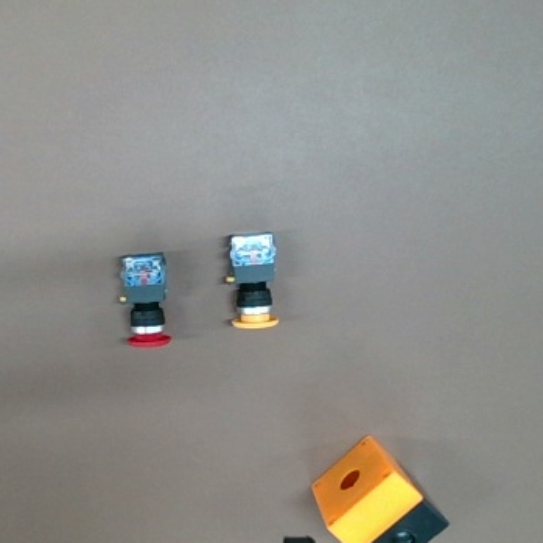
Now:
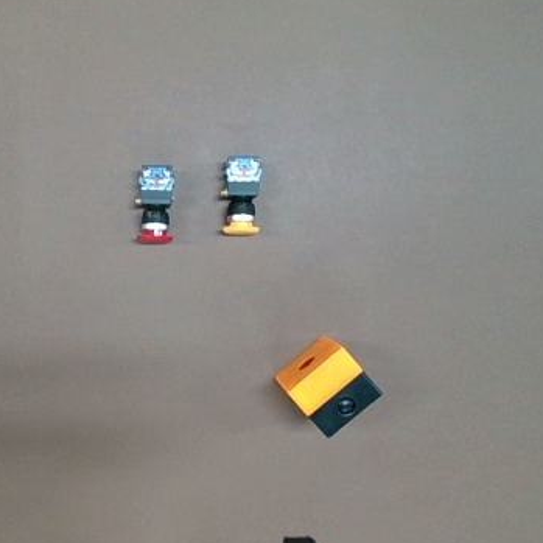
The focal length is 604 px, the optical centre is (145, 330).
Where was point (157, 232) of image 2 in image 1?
[151, 335]
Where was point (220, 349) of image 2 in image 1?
[241, 458]
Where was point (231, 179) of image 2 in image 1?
[237, 263]
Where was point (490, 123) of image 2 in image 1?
out of view
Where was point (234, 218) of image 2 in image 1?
[245, 311]
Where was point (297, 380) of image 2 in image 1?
[339, 510]
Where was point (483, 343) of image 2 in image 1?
out of view
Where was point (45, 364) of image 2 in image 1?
[36, 488]
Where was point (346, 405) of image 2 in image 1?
[403, 539]
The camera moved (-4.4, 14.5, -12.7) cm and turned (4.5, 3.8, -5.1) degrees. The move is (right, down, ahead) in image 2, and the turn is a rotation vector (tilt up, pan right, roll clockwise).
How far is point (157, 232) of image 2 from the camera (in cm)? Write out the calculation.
Match in image 1: (151, 335)
Lens distortion: small
Corrected for the turn = (151, 335) rotated by (-4.5, -3.8, 5.1) degrees = (108, 381)
Disparity in y = 381 - 232 = 149 px
Pixels from centre = 381 - 330 = 51 px
Depth = (focal length · move down - pixels from centre · move ahead) / disparity = (604 · 14.5 - 51 · (-12.7)) / 149 = (8758 - (-647.7)) / 149 = 9405.7 / 149 = 63.1 cm
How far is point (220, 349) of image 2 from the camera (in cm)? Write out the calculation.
Match in image 1: (241, 458)
Lens distortion: small
Corrected for the turn = (241, 458) rotated by (-4.5, -3.8, 5.1) degrees = (188, 514)
Disparity in y = 514 - 349 = 165 px
Pixels from centre = 514 - 330 = 184 px
Depth = (focal length · move down - pixels from centre · move ahead) / disparity = (604 · 14.5 - 184 · (-12.7)) / 165 = (8758 - (-2336.8)) / 165 = 11094.8 / 165 = 67.2 cm
